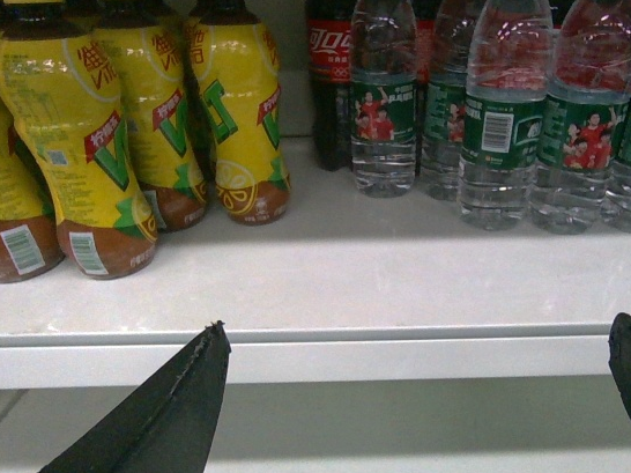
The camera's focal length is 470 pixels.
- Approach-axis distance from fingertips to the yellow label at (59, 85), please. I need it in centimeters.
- 21.2 centimeters
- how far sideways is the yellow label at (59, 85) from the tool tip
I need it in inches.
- 7.7 inches to the left
